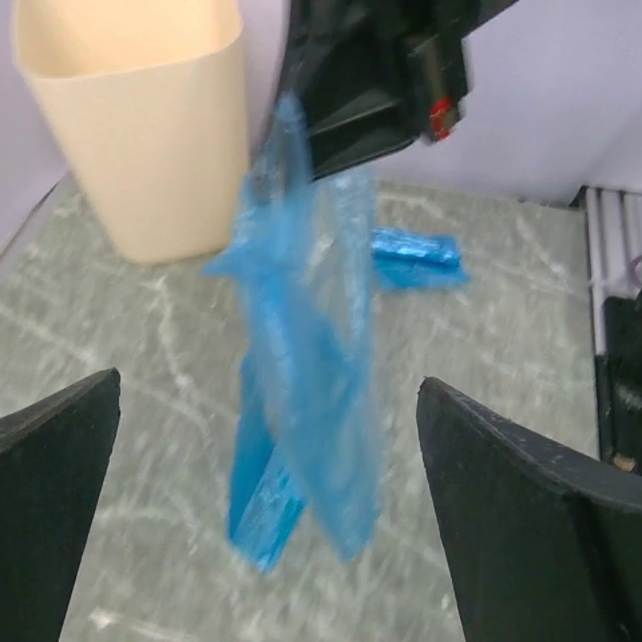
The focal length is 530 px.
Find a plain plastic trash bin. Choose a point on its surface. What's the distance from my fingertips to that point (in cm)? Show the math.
Where the fingertips would meet: at (267, 386), depth ≈ 14.9 cm
Plain plastic trash bin: at (137, 83), depth ≈ 44.6 cm
Ahead = object depth - fingertip depth = 44.6 - 14.9 = 29.7 cm
Right of the fingertips ≈ -12.4 cm
Down from the fingertips ≈ -22.4 cm
Straight-line distance = sqrt(ahead^2 + right^2 + down^2) = sqrt(29.7^2 + (-12.4)^2 + (-22.4)^2) = 39.2 cm
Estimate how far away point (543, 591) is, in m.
0.076
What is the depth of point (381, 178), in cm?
76.0
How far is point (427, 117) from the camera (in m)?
0.224
